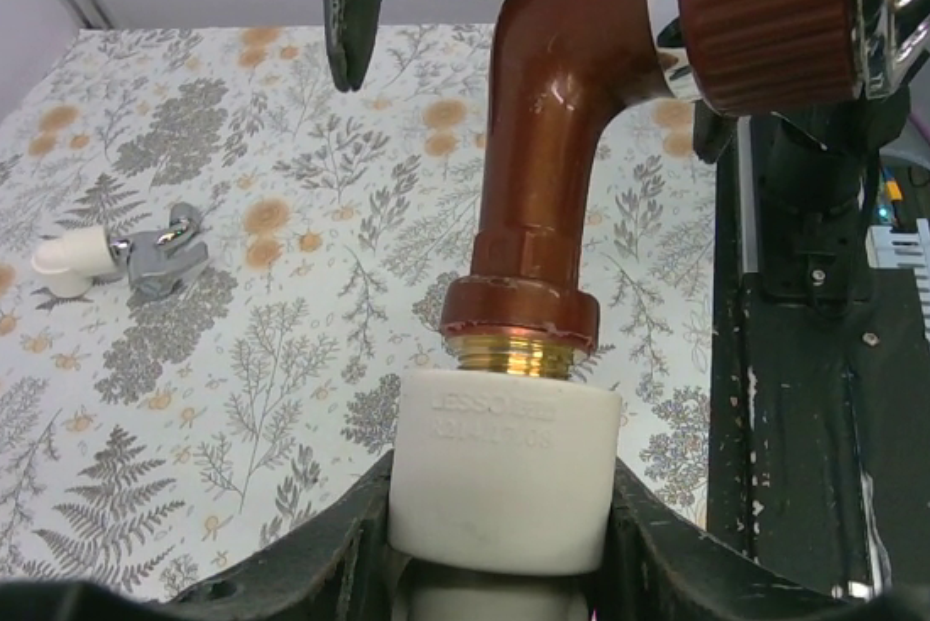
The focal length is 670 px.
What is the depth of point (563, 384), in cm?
10.0
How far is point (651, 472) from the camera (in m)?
0.398
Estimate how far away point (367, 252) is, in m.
0.517
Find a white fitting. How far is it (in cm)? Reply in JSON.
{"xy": [68, 261], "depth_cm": 50.1}
